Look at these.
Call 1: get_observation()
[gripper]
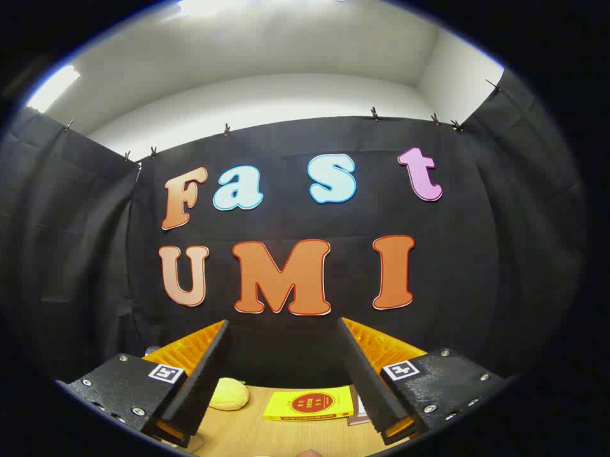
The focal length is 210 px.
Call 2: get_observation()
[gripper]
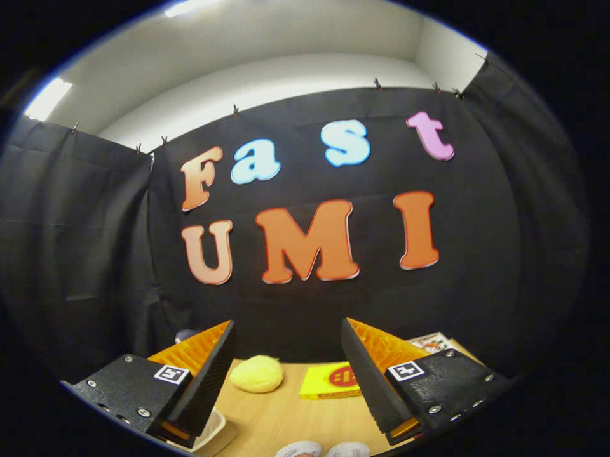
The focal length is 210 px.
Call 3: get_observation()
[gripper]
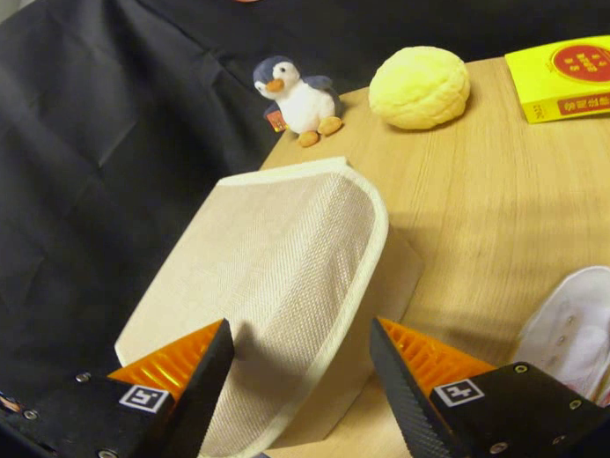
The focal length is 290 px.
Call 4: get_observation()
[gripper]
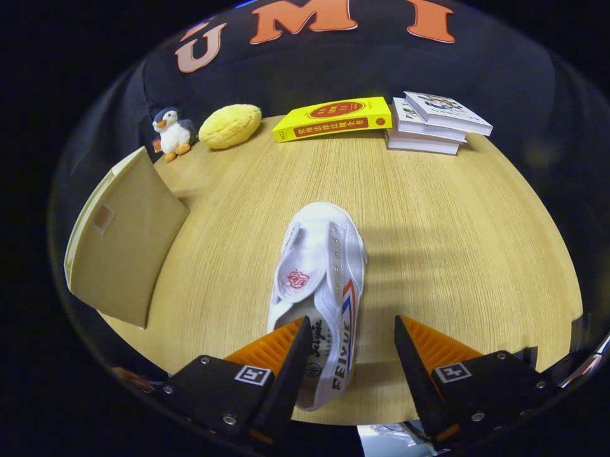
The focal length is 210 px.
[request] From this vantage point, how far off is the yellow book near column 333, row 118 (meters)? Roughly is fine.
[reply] 0.35 meters
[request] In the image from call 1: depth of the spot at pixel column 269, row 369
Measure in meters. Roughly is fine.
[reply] 0.61 meters
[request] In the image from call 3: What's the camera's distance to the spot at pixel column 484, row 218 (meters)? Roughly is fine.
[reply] 0.27 meters
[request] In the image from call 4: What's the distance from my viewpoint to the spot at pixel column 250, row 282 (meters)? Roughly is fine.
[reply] 0.24 meters
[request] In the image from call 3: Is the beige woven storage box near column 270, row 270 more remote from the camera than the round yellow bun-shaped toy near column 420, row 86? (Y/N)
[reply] N
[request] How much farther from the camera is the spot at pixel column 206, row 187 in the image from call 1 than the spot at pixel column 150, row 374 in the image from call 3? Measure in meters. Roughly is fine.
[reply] 0.74 meters
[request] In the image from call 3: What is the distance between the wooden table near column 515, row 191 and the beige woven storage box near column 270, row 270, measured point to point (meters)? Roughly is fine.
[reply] 0.28 meters
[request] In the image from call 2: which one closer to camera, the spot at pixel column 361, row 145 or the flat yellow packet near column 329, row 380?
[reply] the flat yellow packet near column 329, row 380
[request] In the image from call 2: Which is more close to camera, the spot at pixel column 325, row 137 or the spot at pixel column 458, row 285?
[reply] the spot at pixel column 458, row 285
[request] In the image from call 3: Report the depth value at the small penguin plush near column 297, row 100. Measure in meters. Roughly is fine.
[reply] 0.50 meters
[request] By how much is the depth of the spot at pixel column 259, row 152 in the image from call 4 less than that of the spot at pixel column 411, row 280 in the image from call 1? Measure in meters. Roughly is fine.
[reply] 0.25 meters
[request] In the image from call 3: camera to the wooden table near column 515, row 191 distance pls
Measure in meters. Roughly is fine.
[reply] 0.25 meters
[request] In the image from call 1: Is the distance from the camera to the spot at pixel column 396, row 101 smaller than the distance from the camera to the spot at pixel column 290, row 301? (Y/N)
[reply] N
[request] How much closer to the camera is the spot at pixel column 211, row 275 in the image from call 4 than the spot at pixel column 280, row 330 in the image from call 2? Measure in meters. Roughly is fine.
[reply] 0.44 meters
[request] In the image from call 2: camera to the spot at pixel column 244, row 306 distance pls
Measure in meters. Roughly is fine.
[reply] 0.75 meters
